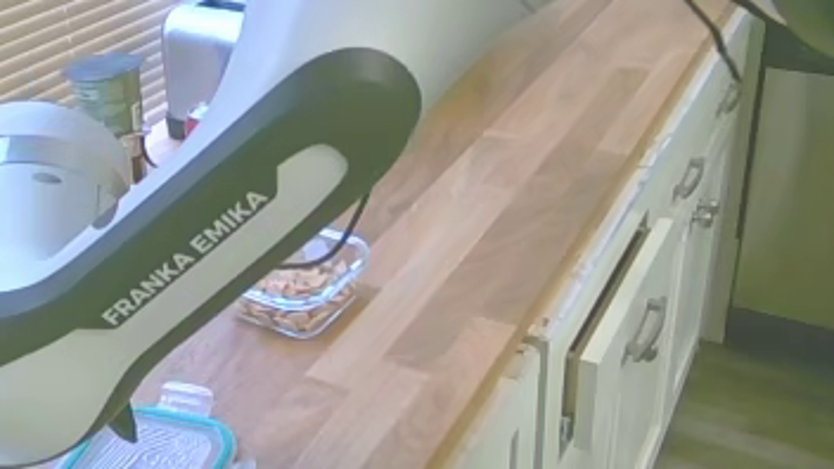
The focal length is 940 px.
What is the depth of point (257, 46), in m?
0.34
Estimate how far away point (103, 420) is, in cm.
39.7
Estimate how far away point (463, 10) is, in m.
0.35
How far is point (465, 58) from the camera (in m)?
0.37
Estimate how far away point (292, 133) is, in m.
0.33
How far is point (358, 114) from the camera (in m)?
0.34
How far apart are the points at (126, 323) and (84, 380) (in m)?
0.03
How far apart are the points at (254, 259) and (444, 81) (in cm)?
10.2
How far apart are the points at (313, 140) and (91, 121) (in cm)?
17.7
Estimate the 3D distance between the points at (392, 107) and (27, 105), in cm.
20.9
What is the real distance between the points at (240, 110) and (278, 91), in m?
0.02
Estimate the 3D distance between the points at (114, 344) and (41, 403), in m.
0.04
